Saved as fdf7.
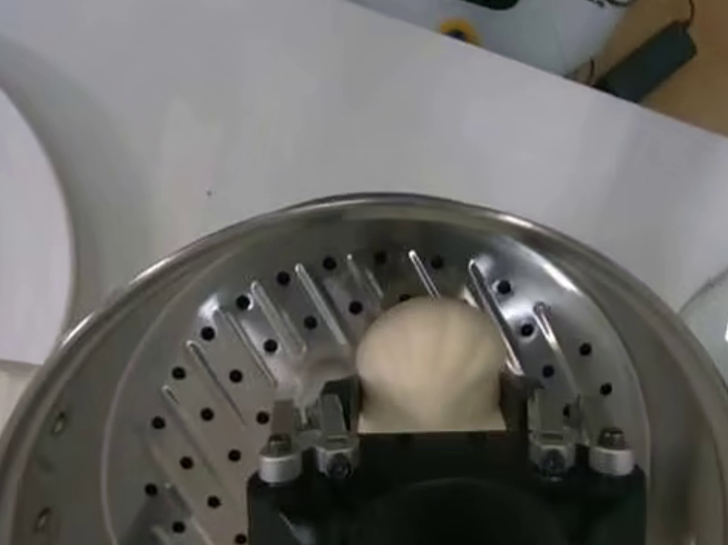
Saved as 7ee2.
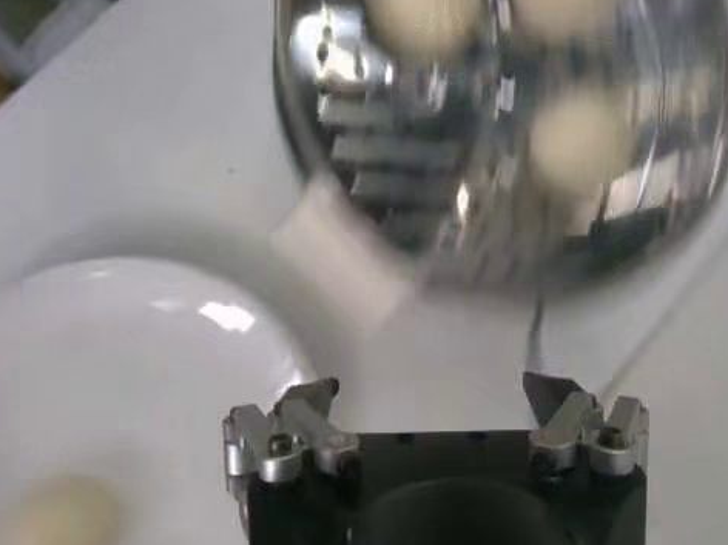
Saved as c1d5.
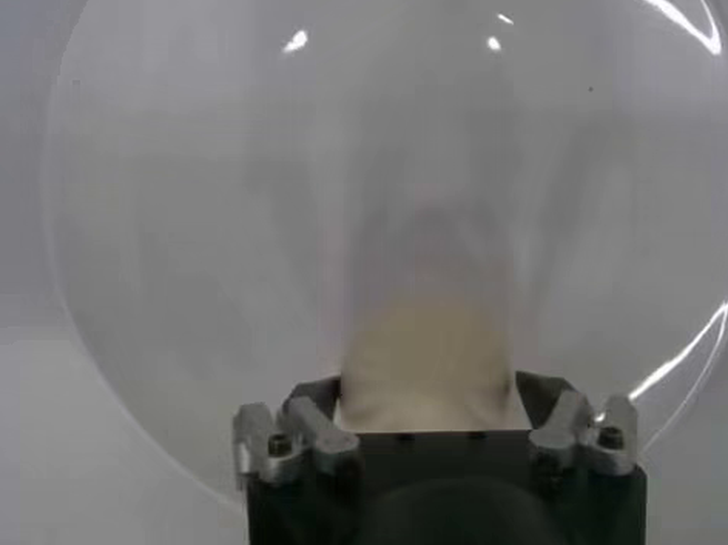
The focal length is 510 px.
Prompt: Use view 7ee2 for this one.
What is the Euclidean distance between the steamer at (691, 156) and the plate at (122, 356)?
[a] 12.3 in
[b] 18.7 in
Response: b

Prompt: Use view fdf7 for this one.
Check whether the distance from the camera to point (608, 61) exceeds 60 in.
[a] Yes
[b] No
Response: b

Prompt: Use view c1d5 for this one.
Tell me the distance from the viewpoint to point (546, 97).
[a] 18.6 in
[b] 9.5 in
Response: b

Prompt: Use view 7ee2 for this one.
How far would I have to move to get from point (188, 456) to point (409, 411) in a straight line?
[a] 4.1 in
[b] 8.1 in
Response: b

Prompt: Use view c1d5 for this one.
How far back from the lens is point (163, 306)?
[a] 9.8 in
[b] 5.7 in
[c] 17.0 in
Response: a

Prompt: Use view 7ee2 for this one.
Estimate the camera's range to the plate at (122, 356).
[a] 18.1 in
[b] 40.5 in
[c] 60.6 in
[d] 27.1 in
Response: a

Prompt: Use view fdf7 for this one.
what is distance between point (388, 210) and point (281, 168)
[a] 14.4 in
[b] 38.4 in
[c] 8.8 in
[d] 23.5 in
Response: c

